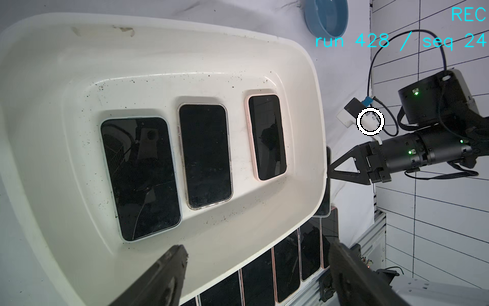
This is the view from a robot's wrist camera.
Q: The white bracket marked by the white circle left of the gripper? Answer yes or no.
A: No.
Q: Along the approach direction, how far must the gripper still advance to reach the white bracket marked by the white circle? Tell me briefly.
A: About 22.1 cm along the axis.
